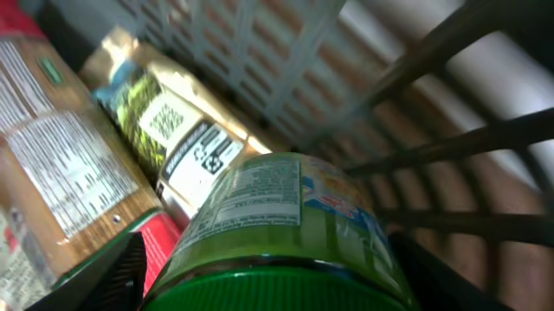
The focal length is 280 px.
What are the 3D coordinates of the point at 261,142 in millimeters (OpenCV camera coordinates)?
(-9, -8, 200)

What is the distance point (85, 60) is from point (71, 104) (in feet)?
0.342

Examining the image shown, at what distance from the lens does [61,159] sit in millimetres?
176

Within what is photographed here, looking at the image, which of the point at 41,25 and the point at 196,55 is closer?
the point at 196,55

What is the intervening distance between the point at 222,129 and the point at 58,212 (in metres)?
0.110

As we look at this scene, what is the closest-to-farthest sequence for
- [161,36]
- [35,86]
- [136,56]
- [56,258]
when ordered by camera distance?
[56,258], [35,86], [136,56], [161,36]

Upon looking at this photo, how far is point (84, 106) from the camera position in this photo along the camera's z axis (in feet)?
0.664

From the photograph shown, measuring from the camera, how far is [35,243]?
169 millimetres

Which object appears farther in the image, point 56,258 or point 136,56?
point 136,56

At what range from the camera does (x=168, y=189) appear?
188 mm

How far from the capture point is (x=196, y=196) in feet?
0.594

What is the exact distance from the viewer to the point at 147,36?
26.1cm

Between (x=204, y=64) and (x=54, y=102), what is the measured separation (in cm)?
10.9

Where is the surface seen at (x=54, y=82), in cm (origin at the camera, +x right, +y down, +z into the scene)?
(-16.0, -5.2, 20.3)

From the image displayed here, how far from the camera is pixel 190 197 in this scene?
0.598 ft

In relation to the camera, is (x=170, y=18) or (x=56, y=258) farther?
(x=170, y=18)

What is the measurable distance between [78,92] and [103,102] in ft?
0.065

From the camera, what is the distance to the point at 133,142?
0.199 metres

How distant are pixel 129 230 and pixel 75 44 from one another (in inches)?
8.41

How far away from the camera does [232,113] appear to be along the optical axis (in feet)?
0.674

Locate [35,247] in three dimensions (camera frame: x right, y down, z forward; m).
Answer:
(-0.145, 0.057, 0.169)

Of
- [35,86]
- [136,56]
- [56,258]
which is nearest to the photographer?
[56,258]

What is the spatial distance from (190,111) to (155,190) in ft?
0.198
